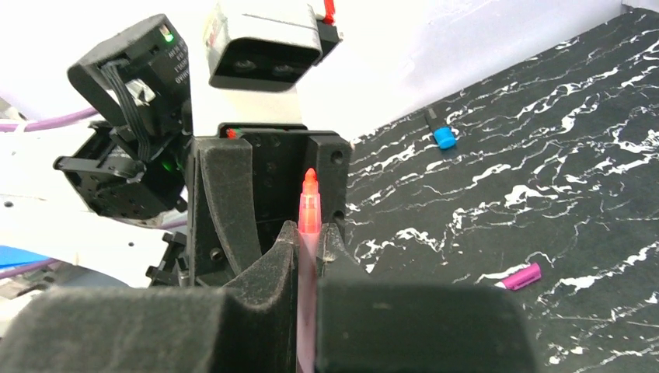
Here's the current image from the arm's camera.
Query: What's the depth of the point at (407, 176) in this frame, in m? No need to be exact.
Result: 0.53 metres
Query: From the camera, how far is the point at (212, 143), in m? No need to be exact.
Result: 0.15 metres
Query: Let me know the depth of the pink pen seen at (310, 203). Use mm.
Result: 134 millimetres
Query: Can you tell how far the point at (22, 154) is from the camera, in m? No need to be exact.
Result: 0.25 metres
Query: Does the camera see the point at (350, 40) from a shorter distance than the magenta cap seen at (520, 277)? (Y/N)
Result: N
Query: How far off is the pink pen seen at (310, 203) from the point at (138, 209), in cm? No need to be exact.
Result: 19 centimetres
